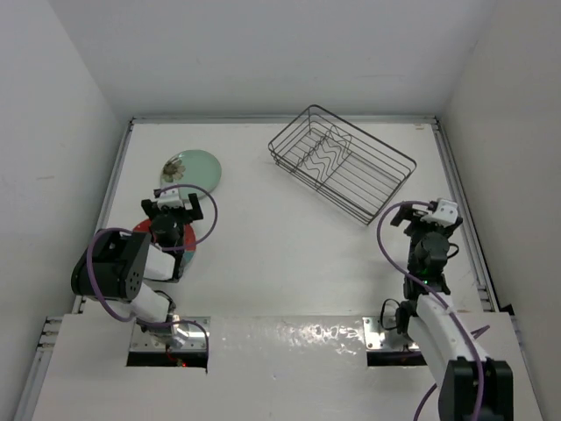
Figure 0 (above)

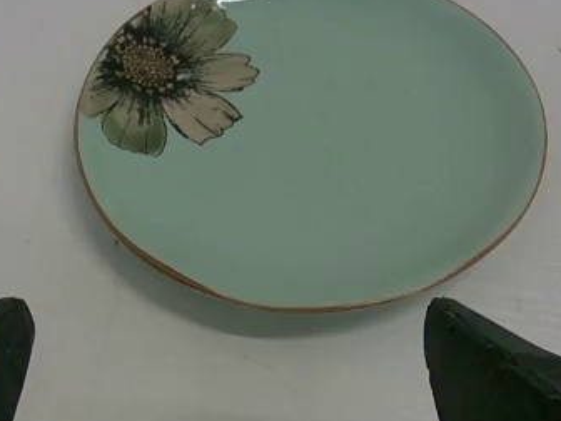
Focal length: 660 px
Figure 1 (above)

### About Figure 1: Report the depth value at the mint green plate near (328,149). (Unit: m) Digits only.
0.289

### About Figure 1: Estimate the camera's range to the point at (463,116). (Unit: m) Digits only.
0.301

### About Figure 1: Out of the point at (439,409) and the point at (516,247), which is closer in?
point at (439,409)

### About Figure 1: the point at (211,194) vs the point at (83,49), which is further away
point at (83,49)

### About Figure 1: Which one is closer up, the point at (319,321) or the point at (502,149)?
point at (319,321)

